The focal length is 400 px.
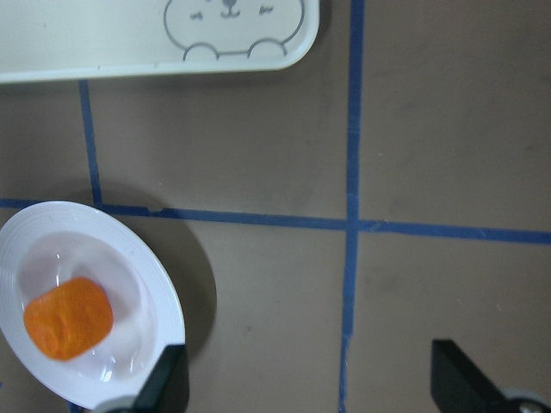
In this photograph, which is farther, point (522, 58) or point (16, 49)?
point (16, 49)

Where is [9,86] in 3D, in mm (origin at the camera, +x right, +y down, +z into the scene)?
(-259, -116, 385)

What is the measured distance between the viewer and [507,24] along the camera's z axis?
0.887ft

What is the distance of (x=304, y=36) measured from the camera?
0.995ft

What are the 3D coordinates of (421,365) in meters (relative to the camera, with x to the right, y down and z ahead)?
(0.125, 0.138, 0.348)

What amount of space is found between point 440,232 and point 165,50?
0.269 metres

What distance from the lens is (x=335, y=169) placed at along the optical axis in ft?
1.066

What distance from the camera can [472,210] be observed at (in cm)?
30.6

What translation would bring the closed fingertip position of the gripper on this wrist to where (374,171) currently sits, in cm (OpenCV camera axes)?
(6.6, -8.5, 15.7)

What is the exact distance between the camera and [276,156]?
13.18 inches

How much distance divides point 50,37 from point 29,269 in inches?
8.98

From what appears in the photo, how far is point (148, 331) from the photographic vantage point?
40.2 centimetres

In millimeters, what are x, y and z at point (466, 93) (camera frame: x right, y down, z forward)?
(136, -81, 287)

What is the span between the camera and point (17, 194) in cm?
41.7

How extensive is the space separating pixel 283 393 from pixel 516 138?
30.5cm

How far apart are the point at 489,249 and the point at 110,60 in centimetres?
35.0

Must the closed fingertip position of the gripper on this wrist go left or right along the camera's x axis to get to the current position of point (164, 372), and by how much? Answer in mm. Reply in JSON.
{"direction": "left", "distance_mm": 47}

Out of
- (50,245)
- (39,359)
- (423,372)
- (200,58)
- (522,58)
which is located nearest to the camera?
(522,58)

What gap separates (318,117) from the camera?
31.8cm

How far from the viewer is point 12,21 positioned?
0.363 m

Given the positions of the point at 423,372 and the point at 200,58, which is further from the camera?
the point at 423,372

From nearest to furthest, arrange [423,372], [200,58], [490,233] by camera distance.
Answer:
[490,233]
[200,58]
[423,372]

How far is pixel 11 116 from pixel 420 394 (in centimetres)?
46.7

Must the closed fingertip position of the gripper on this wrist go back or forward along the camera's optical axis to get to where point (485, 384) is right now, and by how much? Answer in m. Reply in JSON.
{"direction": "back", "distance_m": 0.047}

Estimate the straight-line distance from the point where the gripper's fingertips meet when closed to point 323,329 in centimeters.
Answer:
21.4

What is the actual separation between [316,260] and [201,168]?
129mm

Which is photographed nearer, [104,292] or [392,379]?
[392,379]
